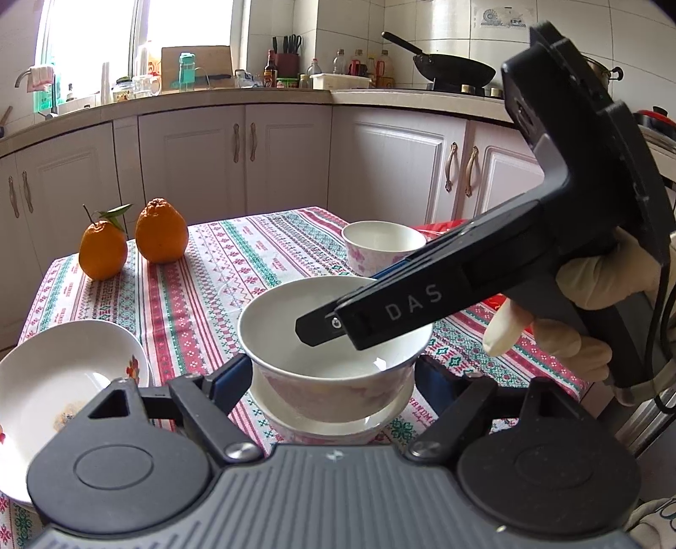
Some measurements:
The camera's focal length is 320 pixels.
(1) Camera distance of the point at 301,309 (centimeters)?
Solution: ~20.2 cm
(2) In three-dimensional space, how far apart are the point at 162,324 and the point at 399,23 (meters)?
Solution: ~1.800 m
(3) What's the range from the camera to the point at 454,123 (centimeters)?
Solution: ~74.8 cm
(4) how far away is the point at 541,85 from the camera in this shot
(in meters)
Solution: ~0.074 m
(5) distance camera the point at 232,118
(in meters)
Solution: ~0.952 m
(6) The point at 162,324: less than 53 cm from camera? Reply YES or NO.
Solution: YES
